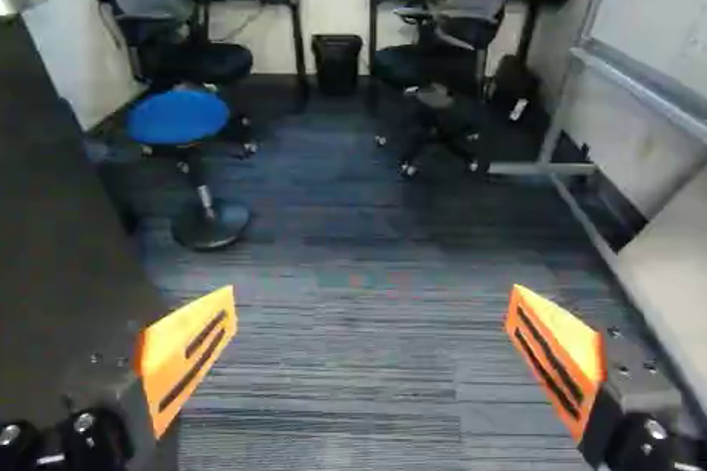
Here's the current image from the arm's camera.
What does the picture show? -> An open gripper with orange fingers faces a carpeted room with a blue-topped stool, dark wheeled chairs, a black bin and a metal-framed board.
I'd like to know the width of the bin at (336, 65). Round it. -> ~0.3 metres.
What distance separates the bin at (336, 65) from the camera? Round it. -> ~2.7 metres.
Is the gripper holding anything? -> No, nothing.
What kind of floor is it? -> It is a dark, striped carpet.
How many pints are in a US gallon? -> 8 pints
